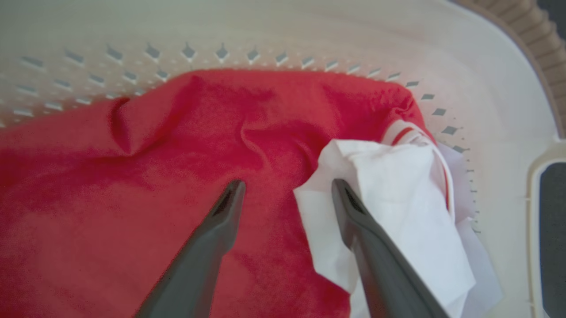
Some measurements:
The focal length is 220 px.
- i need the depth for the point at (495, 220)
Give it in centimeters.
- 11.1 cm
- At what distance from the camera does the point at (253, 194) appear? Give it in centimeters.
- 12.1 cm
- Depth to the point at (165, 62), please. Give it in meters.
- 0.094 m
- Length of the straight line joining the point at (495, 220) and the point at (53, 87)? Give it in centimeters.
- 22.3 cm
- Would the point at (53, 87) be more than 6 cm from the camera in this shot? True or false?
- true
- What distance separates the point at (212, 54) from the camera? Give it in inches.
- 3.7 in
